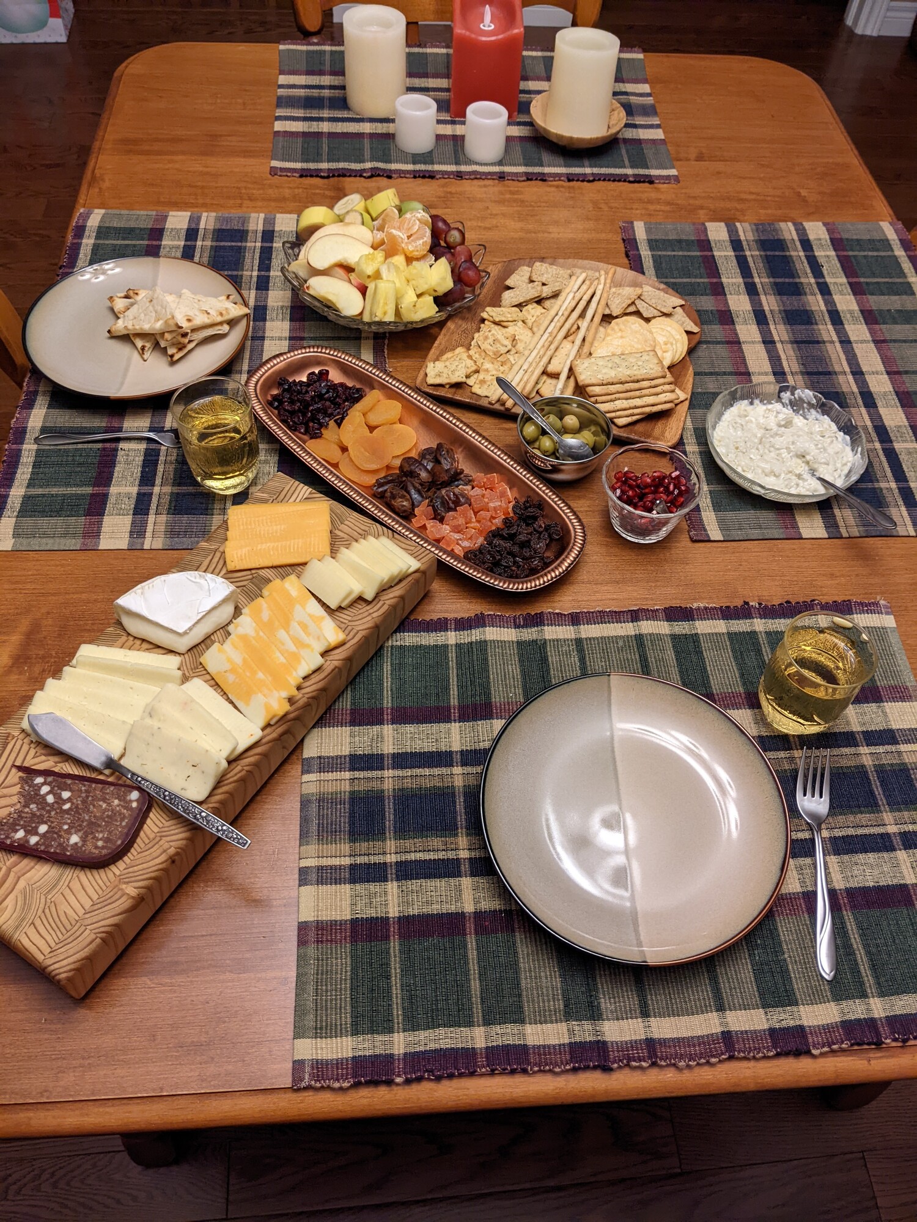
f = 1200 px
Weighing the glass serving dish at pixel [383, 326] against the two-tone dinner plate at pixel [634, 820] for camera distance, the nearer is the two-tone dinner plate.
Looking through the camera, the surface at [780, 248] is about 57.3 in away.
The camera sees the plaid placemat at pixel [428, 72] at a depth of 65.1 in.
